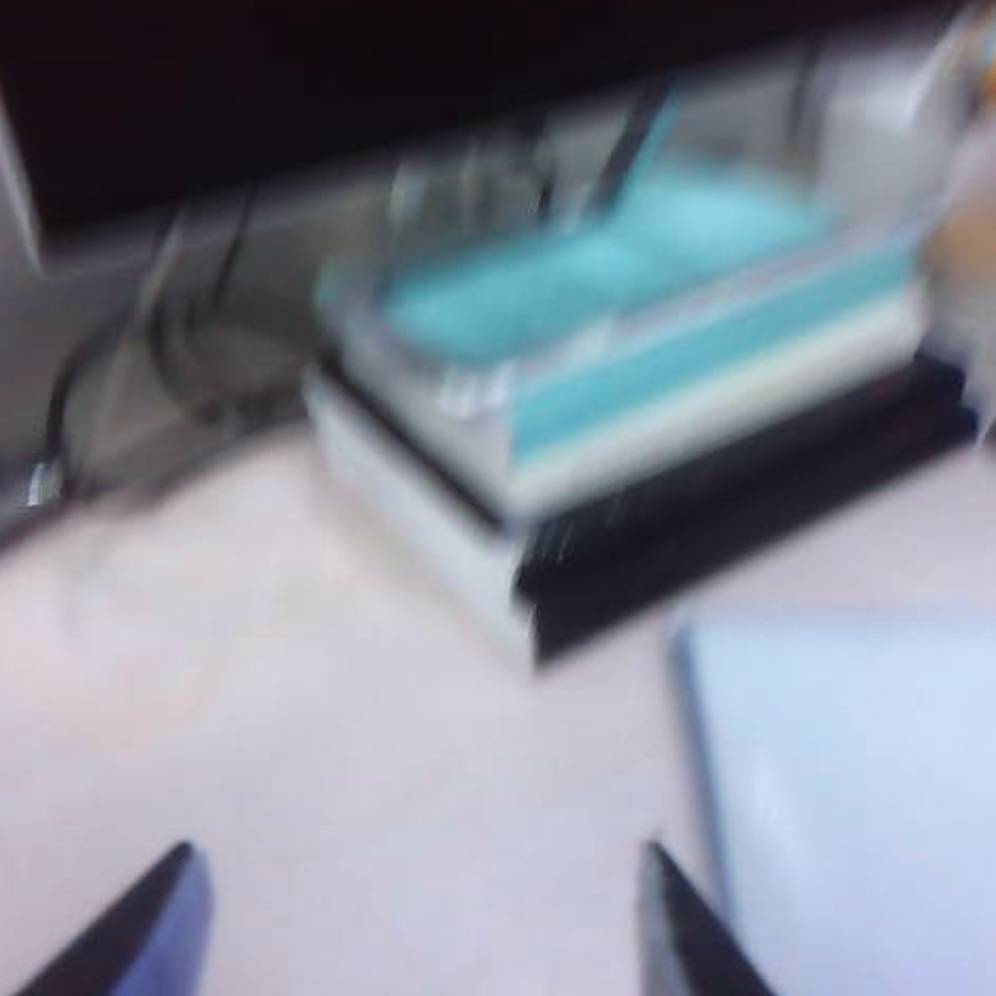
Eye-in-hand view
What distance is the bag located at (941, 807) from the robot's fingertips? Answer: 11.6 inches.
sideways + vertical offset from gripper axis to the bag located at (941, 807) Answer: Right by 6.1 inches; down by 7.0 inches.
